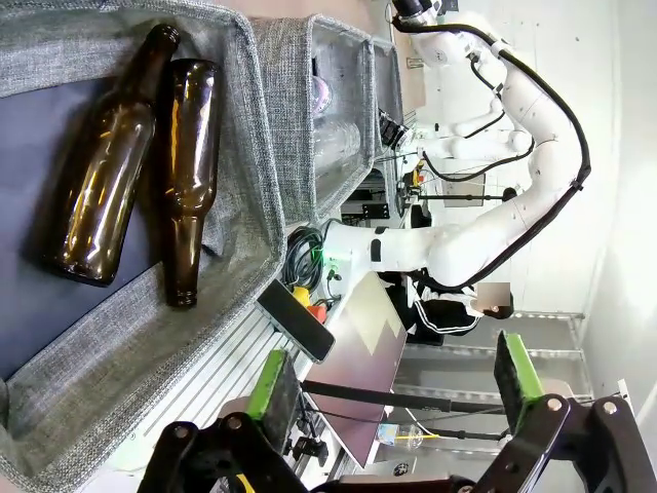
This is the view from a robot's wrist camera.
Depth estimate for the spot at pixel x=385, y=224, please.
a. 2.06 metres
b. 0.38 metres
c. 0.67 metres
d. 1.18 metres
a. 2.06 metres
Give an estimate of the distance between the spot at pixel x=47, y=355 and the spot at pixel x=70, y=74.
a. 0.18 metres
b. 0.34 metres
a. 0.18 metres
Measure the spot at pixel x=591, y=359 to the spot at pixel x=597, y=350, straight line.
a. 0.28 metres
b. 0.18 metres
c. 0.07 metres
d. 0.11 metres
b. 0.18 metres
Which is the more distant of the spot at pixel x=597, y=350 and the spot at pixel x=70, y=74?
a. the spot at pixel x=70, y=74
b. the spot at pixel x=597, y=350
b. the spot at pixel x=597, y=350
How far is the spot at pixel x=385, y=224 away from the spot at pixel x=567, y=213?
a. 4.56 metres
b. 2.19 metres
b. 2.19 metres
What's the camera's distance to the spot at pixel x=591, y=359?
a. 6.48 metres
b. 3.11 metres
b. 3.11 metres
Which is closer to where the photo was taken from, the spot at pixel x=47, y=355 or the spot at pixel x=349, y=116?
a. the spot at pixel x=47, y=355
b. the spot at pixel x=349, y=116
a. the spot at pixel x=47, y=355
